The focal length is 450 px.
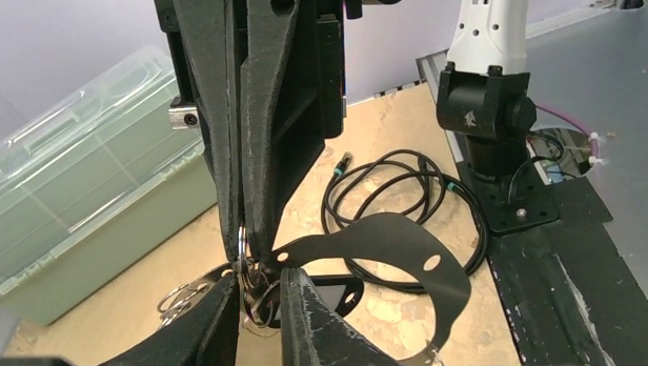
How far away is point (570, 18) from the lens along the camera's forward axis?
2.375 ft

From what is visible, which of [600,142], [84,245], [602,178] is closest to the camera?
[602,178]

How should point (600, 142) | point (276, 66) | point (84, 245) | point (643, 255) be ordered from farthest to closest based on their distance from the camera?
1. point (84, 245)
2. point (600, 142)
3. point (643, 255)
4. point (276, 66)

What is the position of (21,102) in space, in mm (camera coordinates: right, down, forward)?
(-579, -155, 824)

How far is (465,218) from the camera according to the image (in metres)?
0.54

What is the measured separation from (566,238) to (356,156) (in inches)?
11.99

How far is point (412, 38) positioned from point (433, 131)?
0.20 metres

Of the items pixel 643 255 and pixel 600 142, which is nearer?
pixel 643 255

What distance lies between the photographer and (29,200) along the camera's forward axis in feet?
1.81

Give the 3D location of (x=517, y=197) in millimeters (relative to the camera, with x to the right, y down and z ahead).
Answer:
(212, 16, 515)

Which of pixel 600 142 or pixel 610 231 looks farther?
pixel 600 142

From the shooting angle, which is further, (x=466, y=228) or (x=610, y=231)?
(x=466, y=228)

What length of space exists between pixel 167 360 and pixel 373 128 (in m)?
0.66

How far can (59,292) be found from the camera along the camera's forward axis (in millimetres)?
620

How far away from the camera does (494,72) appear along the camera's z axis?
1.438 ft

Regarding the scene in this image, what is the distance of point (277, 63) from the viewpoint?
14.0 centimetres

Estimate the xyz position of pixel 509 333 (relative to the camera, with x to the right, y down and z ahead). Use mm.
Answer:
(172, 141, 427)

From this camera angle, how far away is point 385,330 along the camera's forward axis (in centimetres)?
46.9

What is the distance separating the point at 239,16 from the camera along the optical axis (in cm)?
14.8

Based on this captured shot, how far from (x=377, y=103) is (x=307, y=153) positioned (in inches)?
23.61

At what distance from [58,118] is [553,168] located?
2.172 ft

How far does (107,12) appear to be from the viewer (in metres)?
0.71

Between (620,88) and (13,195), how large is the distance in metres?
0.77
